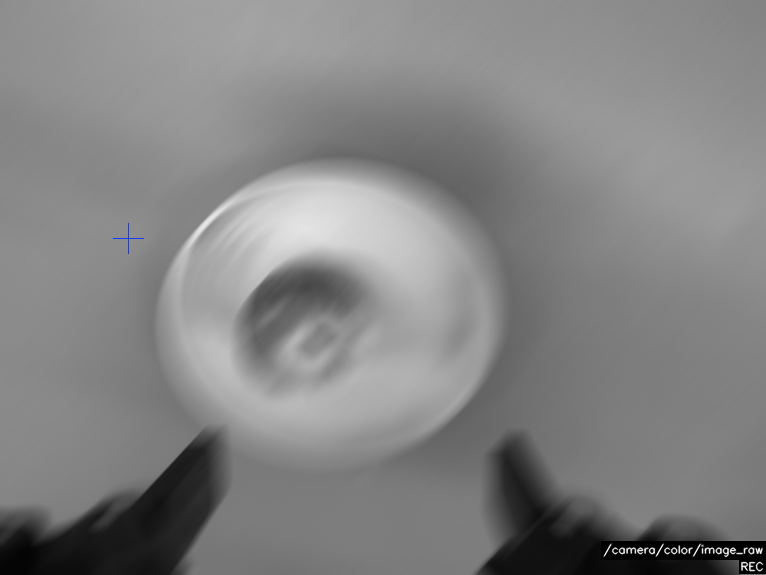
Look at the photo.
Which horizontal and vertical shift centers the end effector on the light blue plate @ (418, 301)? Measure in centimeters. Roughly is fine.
3 cm to the right and 4 cm up, roughly.
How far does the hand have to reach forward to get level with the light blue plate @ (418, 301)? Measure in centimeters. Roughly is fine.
Still 14 cm.
